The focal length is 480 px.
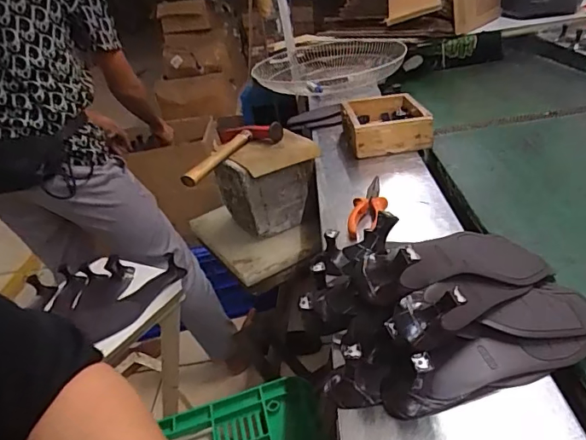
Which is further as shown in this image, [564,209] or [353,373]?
[564,209]

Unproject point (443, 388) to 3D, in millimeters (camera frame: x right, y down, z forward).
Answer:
(136, 152, 409)

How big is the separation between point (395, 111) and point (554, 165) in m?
0.358

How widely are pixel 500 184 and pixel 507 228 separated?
0.129 m

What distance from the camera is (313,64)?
1.575 meters

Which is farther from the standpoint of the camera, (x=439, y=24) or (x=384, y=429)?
(x=439, y=24)

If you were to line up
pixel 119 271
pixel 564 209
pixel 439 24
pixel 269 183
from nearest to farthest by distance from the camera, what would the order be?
1. pixel 564 209
2. pixel 269 183
3. pixel 119 271
4. pixel 439 24

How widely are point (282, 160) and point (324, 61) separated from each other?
0.786 meters

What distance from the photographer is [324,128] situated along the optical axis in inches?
43.46

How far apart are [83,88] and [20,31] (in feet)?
0.508

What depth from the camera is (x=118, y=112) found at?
165.5 centimetres

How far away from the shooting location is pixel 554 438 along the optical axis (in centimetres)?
35.2

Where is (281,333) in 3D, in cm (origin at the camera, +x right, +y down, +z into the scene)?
(-2.6, 28.3, 118.5)

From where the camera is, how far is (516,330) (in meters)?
0.432

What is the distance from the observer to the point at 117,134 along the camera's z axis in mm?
1727

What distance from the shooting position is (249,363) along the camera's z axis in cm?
162.9

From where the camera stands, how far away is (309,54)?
1.643 m

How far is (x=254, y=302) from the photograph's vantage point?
1733mm

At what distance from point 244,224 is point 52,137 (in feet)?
1.691

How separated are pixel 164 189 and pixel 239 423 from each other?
1.126m

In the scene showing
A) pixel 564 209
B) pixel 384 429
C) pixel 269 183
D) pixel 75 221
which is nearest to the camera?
pixel 384 429

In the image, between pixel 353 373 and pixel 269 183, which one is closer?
pixel 353 373

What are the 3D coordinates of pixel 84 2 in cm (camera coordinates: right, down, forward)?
(-47.8, -50.8, 122.8)
